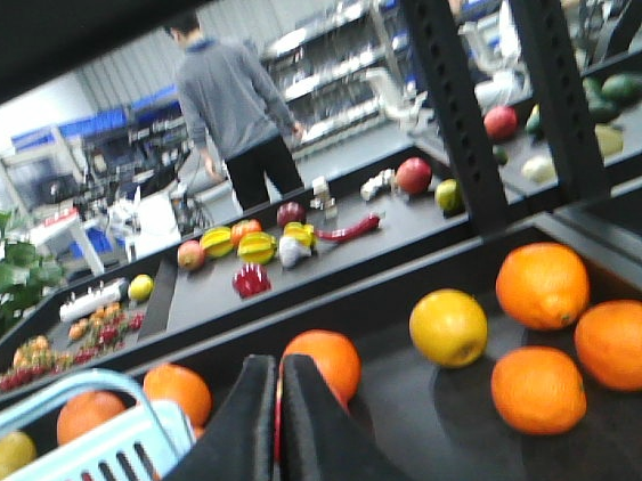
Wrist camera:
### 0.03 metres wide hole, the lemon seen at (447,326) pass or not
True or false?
False

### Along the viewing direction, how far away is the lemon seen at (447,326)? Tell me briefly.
The z-distance from the camera to the lemon seen at (447,326) is 0.608 metres.

